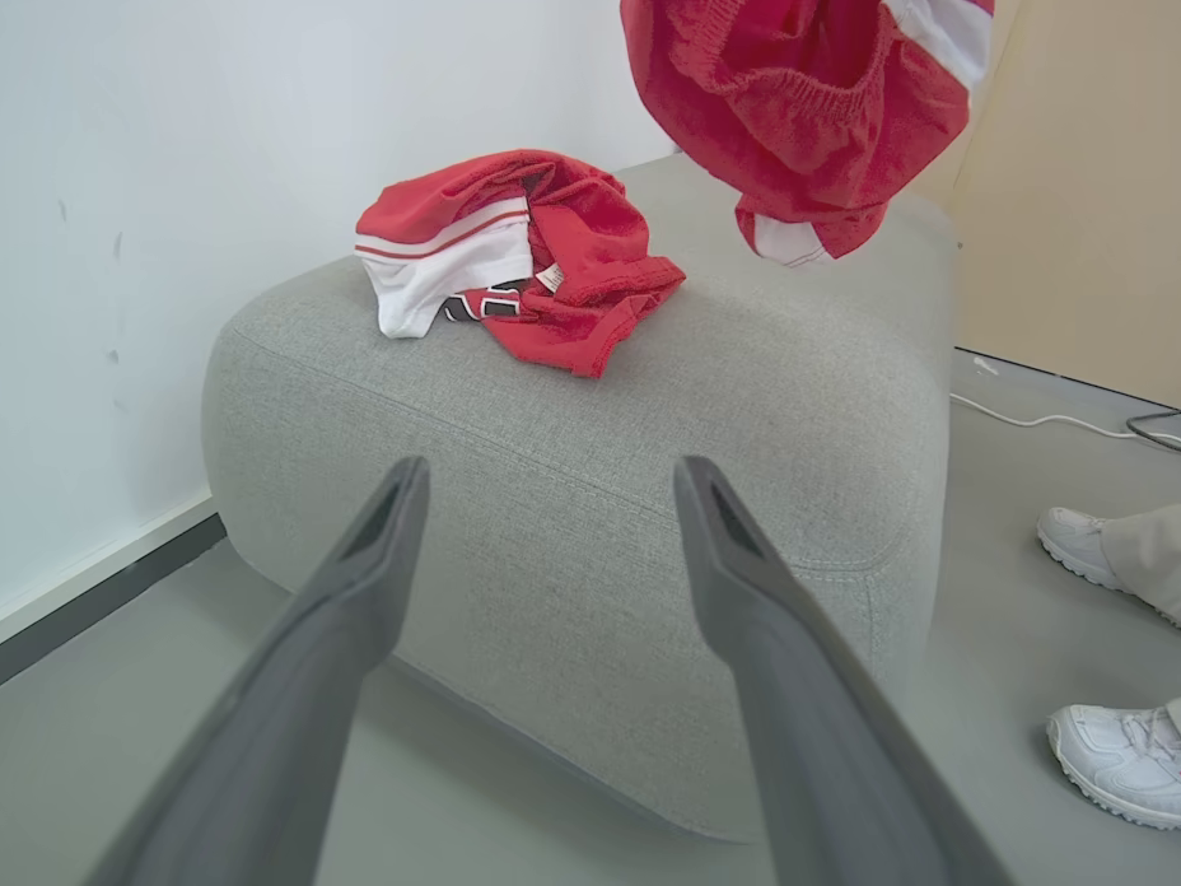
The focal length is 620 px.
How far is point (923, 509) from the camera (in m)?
0.385
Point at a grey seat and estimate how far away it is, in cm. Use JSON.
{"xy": [624, 478], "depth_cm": 36.1}
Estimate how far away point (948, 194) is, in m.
1.258
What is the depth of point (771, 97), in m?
0.298
